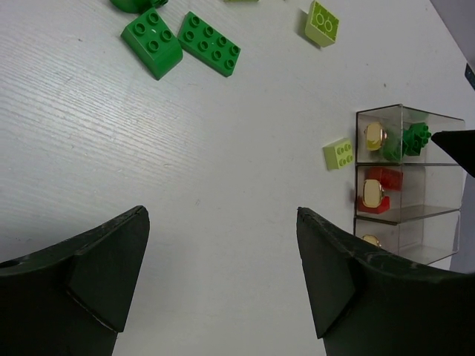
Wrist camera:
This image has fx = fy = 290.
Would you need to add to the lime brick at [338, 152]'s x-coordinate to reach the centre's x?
no

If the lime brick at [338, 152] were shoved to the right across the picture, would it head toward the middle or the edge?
the edge

